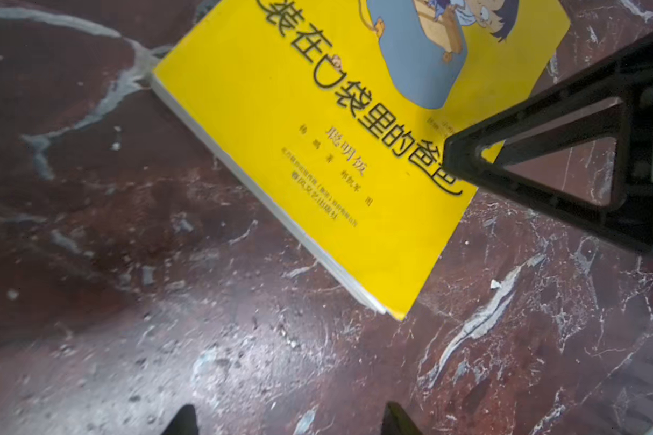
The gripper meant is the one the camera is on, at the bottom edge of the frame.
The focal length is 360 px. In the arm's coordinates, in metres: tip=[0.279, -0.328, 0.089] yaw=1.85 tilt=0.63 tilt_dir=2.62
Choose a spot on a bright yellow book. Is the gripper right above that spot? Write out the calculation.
Bright yellow book: at (276, 116)
Where the gripper would land: (214, 330)
Error right in the image ~ 0.021 m
Error up in the image ~ 0.085 m
Image right, in the arm's axes = (cos(yaw), sin(yaw)) = (cos(1.85), sin(1.85)) = (-0.276, 0.961)
Image up, in the arm's axes = (-sin(yaw), cos(yaw)) = (-0.961, -0.276)
Move = error right * image right + error up * image up = 0.021 * (-0.276, 0.961) + 0.085 * (-0.961, -0.276) = (-0.087, -0.003) m
New position = tip + move = (0.279, -0.328) + (-0.087, -0.003) = (0.192, -0.331) m
Length of the move = sqrt((-0.087)**2 + (-0.003)**2) = 0.087 m
Lined up (within 0.02 m)? 0.087 >= 0.02, so no
